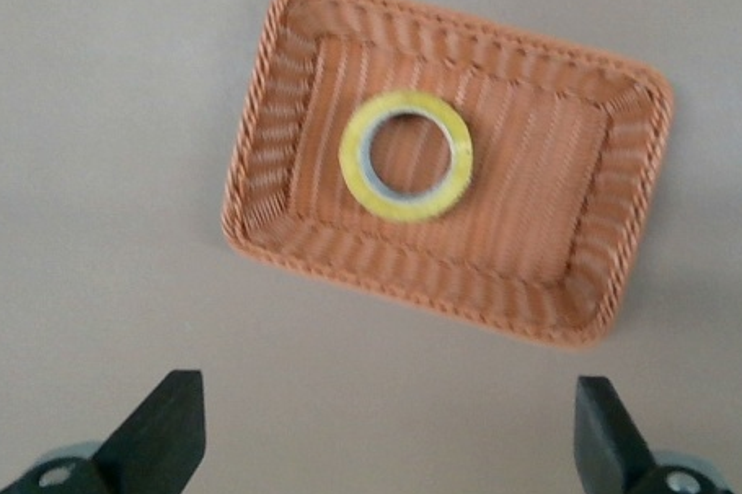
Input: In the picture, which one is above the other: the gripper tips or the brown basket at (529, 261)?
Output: The brown basket at (529, 261)
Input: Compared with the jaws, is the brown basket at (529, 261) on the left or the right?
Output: Right
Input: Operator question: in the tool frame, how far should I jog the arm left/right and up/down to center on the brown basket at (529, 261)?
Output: 4.0 inches to the right and 2.3 inches down
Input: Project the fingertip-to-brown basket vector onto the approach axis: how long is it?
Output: 16.6 inches
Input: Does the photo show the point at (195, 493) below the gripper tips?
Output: Yes
